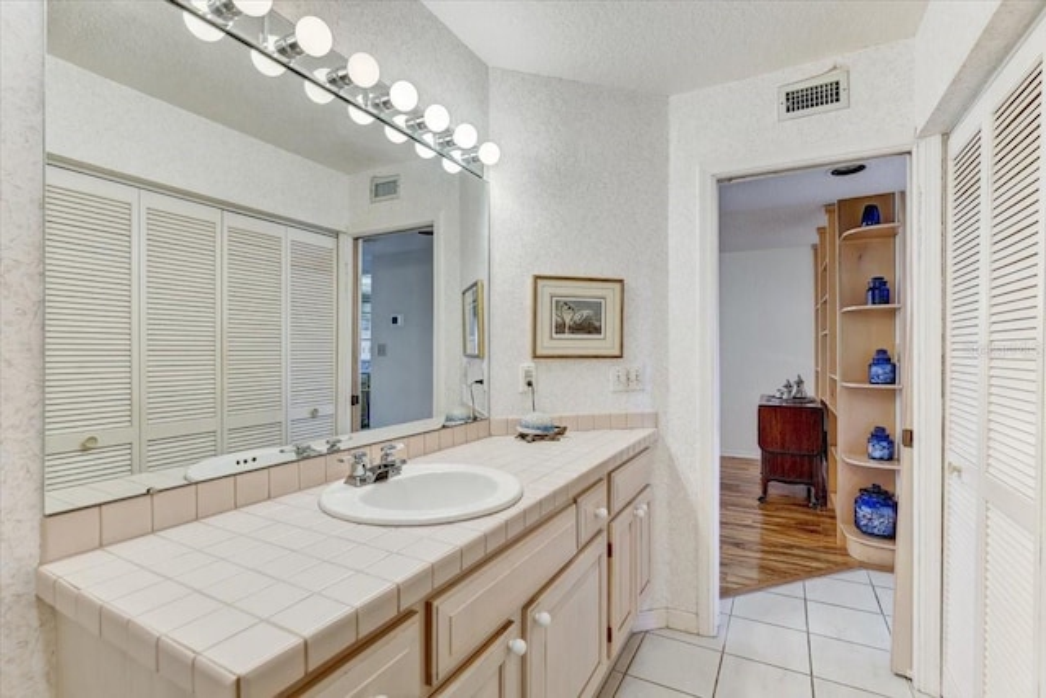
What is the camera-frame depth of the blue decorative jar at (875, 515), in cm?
282.4
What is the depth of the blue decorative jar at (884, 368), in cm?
284.4
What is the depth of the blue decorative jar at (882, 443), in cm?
284.0
